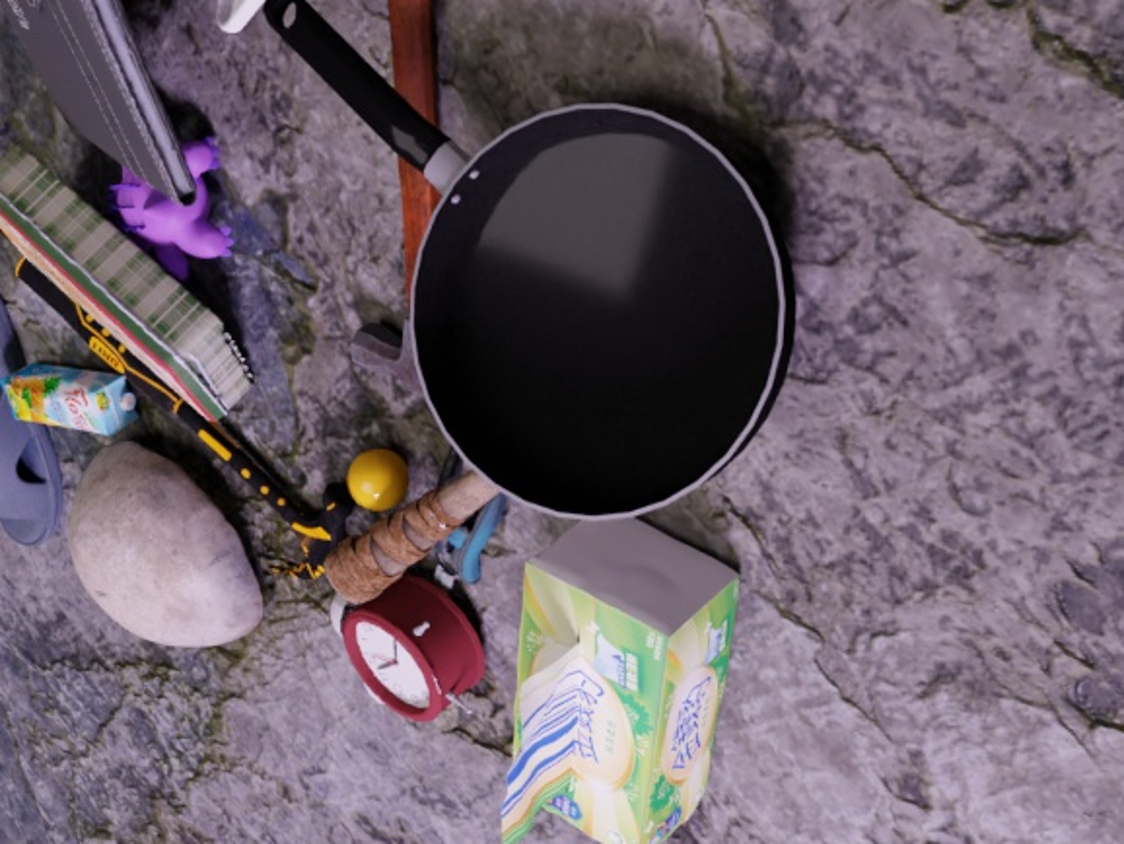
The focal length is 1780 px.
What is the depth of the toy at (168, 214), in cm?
114.7
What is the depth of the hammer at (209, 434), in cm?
127.2
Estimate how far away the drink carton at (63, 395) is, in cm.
135.8
